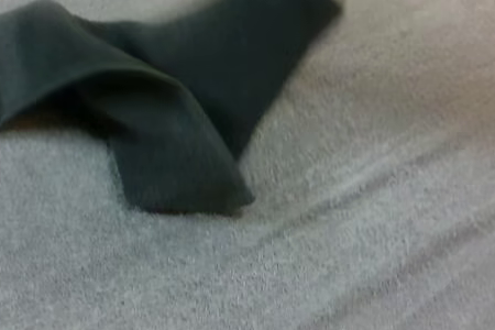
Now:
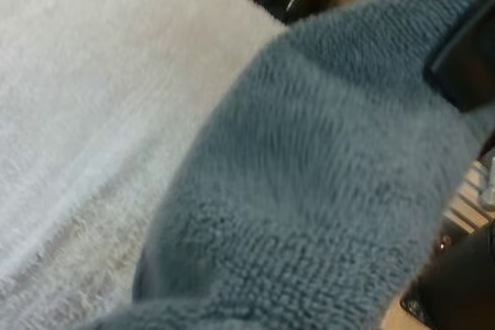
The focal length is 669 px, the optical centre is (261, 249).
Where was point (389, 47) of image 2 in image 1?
out of view
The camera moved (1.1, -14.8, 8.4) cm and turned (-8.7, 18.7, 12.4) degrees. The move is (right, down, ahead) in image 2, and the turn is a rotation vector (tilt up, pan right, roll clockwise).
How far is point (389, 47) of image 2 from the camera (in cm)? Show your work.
In image 1: out of view, so can't triangulate
Depth ≈ 14.9 cm
